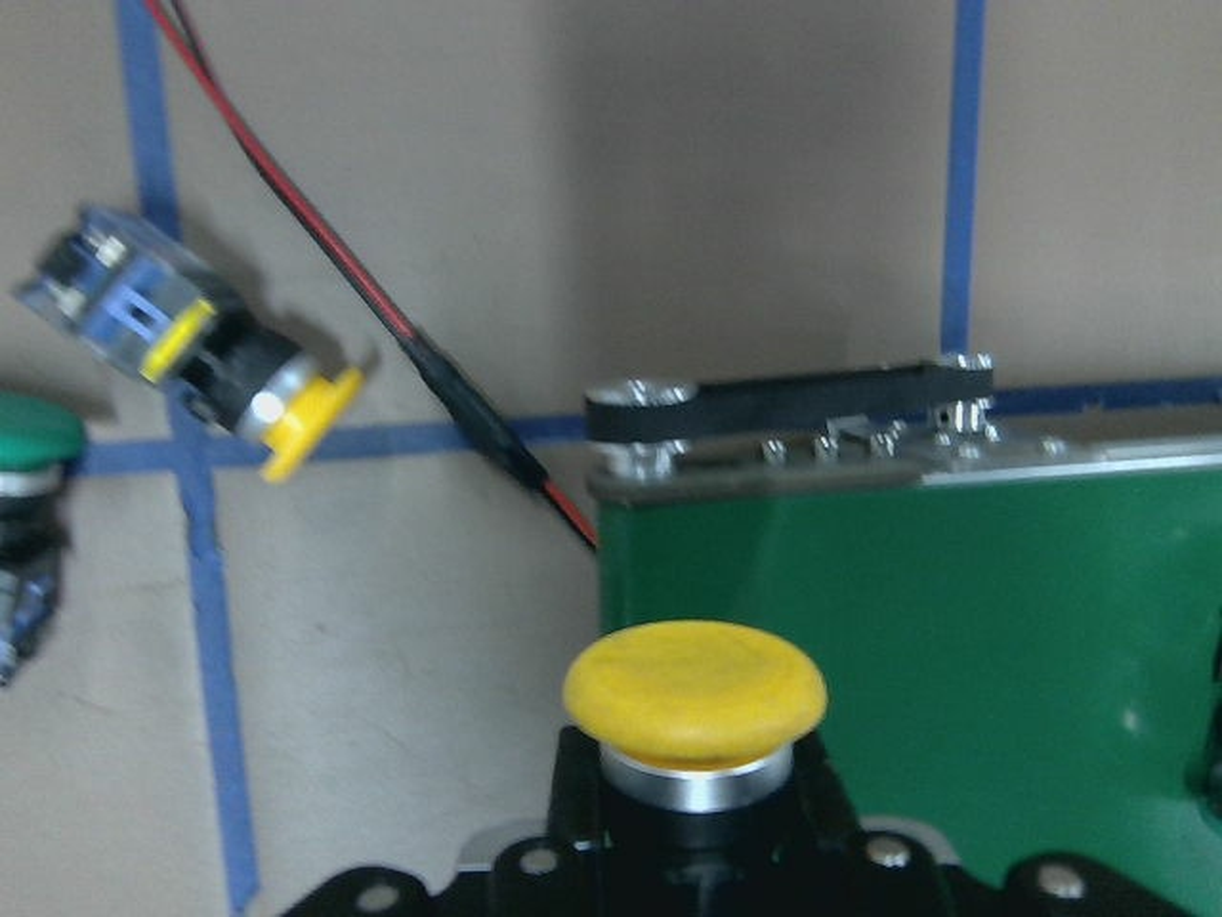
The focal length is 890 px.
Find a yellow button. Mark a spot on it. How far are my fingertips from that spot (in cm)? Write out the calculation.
Where the fingertips would meet: at (684, 779), depth ≈ 16.0 cm
Yellow button: at (690, 696), depth ≈ 12.1 cm
Ahead = object depth − fingertip depth = 12.1 − 16.0 = -3.9 cm
Right of the fingertips ≈ -0.2 cm
Down from the fingertips ≈ -2.5 cm
Distance = √(ahead² + right² + down²) = √((-3.9)² + (-0.2)² + (-2.5)²) = 4.6 cm
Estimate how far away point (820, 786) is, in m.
0.133
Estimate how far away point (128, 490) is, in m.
0.257
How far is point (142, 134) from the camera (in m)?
0.239
